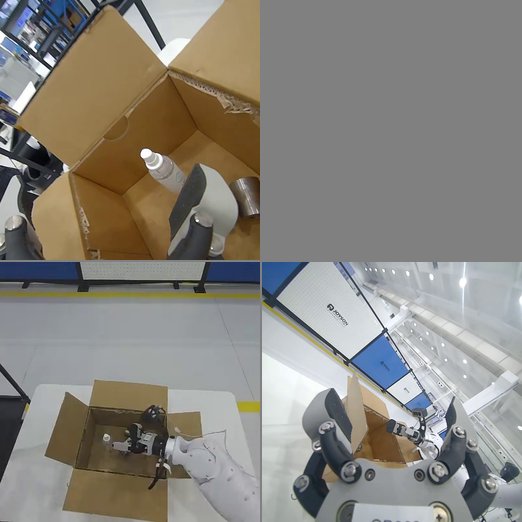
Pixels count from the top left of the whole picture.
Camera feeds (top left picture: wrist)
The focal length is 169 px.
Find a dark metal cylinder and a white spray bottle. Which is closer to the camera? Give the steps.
Dark metal cylinder: at (250, 197), depth ≈ 21.7 cm
White spray bottle: at (161, 169), depth ≈ 24.2 cm
Depths: 21.7 < 24.2
Answer: dark metal cylinder
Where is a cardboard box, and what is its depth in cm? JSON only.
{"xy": [258, 62], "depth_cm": 15.5}
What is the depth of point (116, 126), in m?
0.287
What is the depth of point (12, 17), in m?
1.062
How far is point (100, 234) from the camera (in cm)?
23.4
